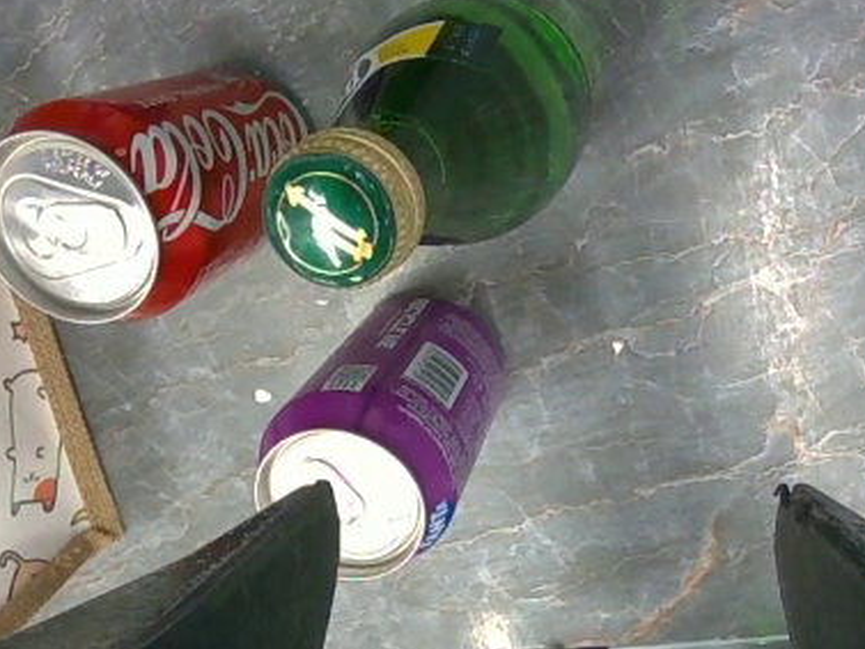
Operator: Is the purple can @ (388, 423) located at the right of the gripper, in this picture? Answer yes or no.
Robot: No
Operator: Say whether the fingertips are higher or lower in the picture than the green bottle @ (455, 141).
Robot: Lower
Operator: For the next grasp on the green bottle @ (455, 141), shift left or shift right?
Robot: Left
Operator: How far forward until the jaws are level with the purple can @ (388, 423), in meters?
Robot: Roughly 0.086 meters
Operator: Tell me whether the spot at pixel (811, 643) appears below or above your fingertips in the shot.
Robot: Below
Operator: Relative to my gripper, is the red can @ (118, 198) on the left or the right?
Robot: Left
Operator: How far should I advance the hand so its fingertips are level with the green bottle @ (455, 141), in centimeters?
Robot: Roughly 8.6 centimeters
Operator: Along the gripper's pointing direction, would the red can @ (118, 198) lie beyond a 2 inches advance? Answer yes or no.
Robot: Yes
